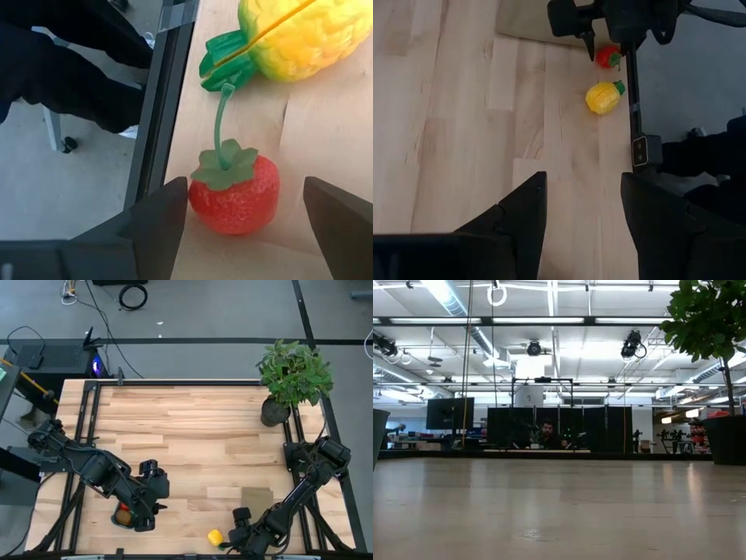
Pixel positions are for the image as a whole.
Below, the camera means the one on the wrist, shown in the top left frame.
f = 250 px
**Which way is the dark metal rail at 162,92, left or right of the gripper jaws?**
left

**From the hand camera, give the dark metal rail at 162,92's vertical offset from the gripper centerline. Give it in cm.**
up by 3.2 centimeters

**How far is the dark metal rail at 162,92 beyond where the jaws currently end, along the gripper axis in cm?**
approx. 4.6 centimeters

